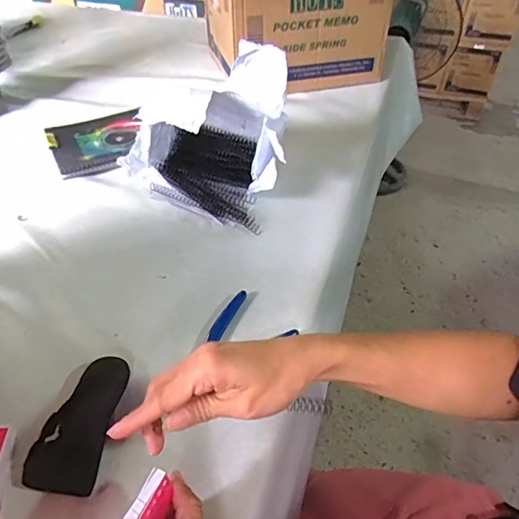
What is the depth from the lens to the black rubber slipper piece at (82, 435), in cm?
39.8
